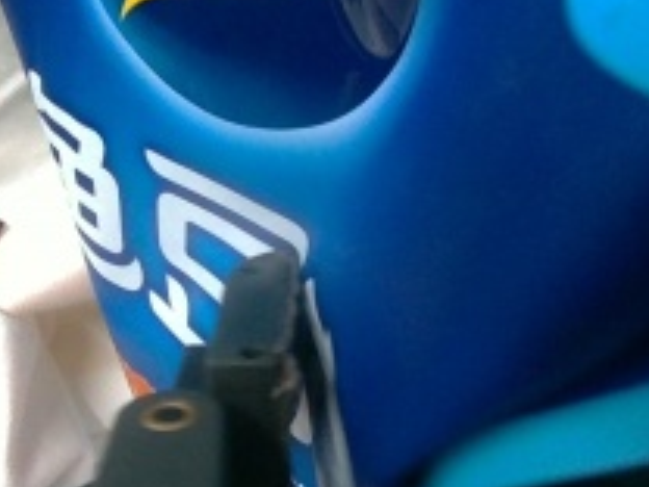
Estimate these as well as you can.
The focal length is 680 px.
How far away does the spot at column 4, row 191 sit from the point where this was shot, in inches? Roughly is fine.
9 inches.
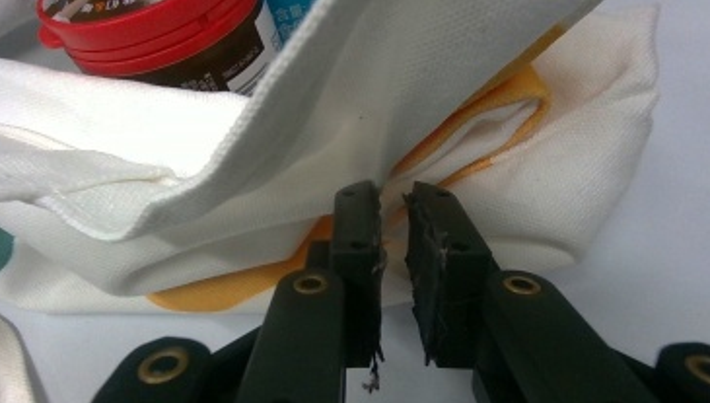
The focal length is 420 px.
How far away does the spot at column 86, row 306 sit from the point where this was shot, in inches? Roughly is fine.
5 inches.
